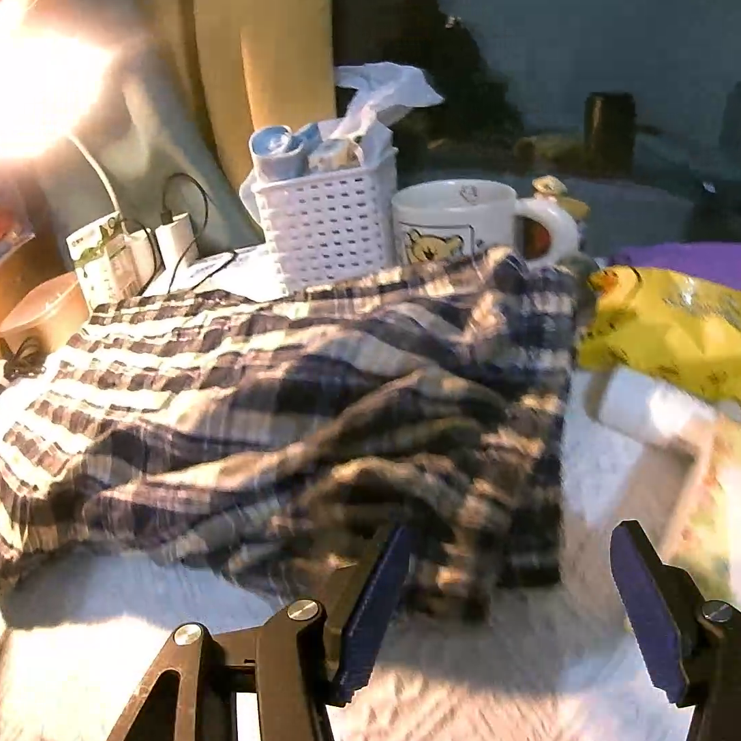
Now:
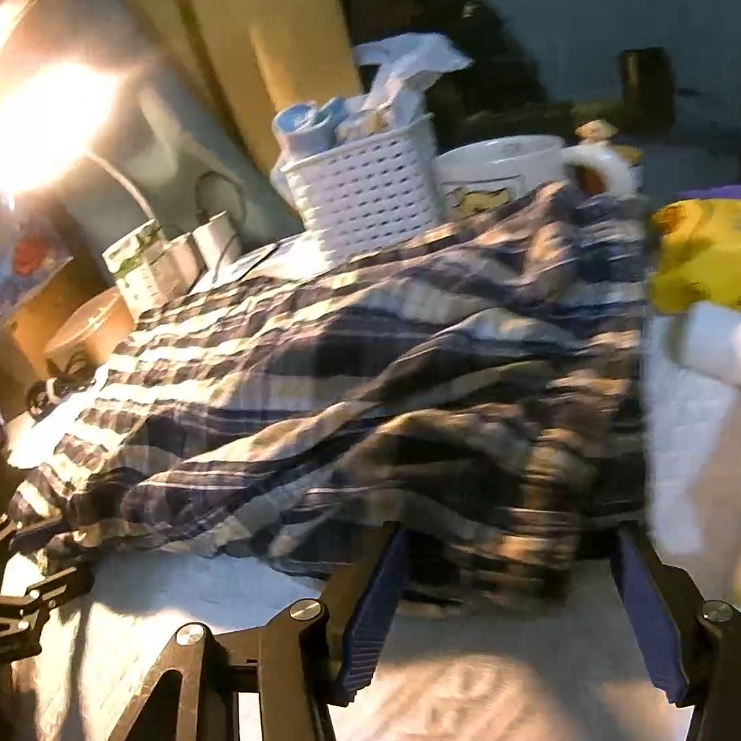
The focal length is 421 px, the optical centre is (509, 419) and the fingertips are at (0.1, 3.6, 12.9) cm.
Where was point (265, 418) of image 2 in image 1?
[227, 446]
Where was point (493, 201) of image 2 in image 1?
[444, 247]
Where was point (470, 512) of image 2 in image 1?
[407, 547]
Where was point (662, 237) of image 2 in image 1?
[597, 298]
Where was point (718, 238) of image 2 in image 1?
[645, 310]
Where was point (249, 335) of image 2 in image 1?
[204, 350]
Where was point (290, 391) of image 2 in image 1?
[251, 424]
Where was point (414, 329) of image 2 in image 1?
[365, 378]
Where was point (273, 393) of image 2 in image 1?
[235, 425]
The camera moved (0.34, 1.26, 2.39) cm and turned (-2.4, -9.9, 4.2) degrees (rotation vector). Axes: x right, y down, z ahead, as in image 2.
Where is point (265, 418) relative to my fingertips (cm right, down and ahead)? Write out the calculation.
In image 1: (227, 446)
Lens distortion: too large to triangulate
Estimated depth: about 13.6 cm
Right of the camera: about -9.0 cm
Down from the camera: about -0.1 cm
From the fingertips = (right, down, depth) - fingertips = (-9.0, -0.1, 13.6) - (0.1, 3.6, 12.9) = (-9.1, -3.7, 0.7) cm
Is that point where the fingertips would close? no
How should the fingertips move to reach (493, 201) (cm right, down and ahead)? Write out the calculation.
In image 1: (444, 247)
Lens distortion: too large to triangulate
Estimated depth: about 25.0 cm
Right of the camera: about -1.0 cm
Down from the camera: about -14.3 cm
From the fingertips = (right, down, depth) - fingertips = (-1.0, -14.3, 25.0) - (0.1, 3.6, 12.9) = (-1.1, -17.9, 12.1) cm
Is that point where the fingertips would close? no
